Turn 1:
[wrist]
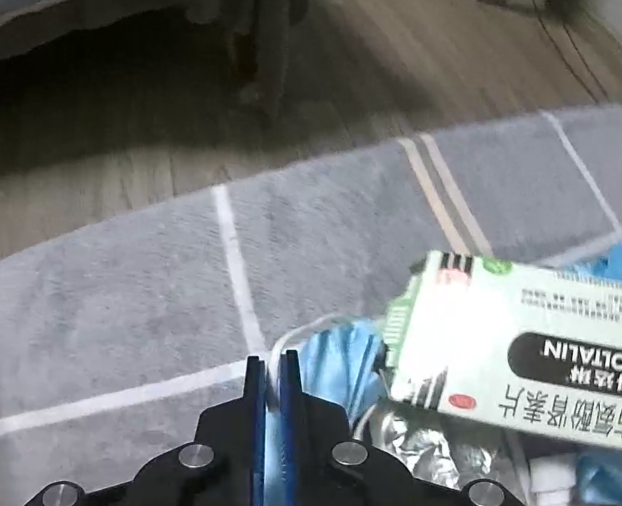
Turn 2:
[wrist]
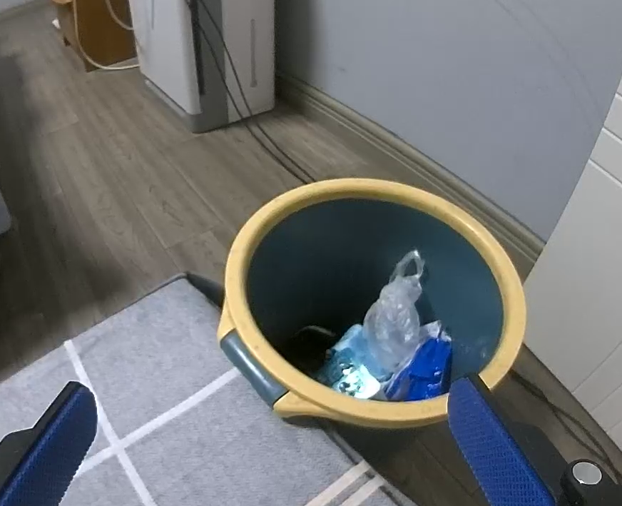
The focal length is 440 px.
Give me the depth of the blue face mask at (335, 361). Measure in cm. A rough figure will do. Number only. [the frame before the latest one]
16
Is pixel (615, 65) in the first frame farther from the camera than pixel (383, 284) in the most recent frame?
yes
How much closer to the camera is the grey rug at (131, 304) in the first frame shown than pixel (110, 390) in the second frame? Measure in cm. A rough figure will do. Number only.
11
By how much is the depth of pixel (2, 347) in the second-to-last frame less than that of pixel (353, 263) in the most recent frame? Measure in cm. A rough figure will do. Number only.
33
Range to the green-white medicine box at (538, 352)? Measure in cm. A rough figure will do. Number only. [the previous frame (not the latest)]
16
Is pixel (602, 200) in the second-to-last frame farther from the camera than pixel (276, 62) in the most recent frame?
no
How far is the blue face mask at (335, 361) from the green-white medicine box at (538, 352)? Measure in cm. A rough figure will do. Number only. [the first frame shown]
8
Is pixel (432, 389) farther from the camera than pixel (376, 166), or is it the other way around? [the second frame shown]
pixel (376, 166)
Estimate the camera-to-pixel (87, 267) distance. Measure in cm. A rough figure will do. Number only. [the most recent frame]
69
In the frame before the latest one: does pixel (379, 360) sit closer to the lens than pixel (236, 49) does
yes
